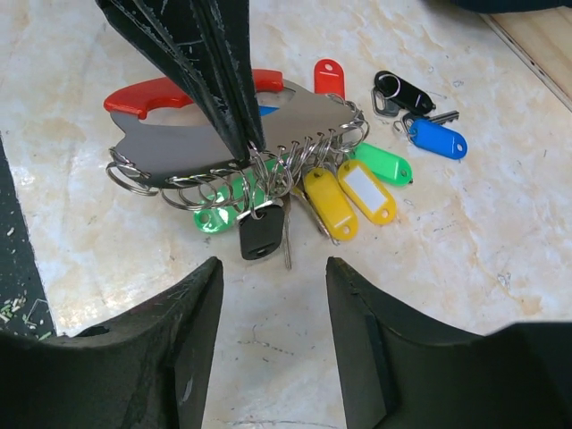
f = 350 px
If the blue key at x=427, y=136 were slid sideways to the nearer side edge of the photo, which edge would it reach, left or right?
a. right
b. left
a
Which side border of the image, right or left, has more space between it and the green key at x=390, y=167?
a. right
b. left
b
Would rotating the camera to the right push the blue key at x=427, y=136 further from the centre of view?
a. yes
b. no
b
